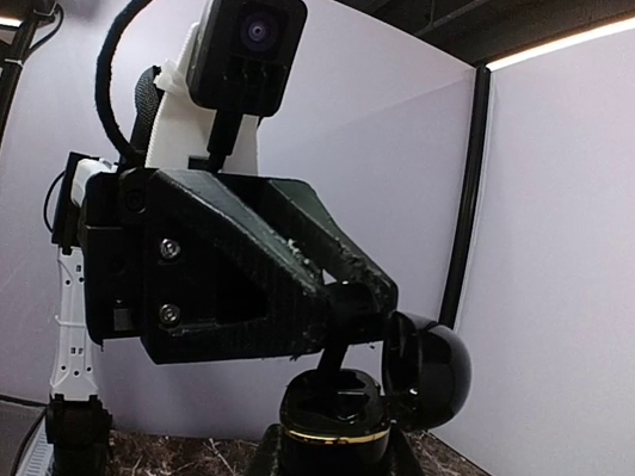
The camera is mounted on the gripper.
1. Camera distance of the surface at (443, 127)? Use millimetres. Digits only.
931
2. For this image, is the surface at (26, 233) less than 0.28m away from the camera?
No
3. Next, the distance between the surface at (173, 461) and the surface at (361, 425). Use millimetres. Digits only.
668
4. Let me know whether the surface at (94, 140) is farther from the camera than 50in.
No
